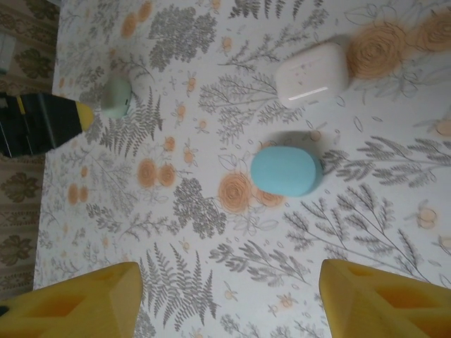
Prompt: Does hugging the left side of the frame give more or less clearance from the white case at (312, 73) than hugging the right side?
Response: more

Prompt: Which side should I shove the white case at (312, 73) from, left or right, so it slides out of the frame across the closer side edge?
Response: left

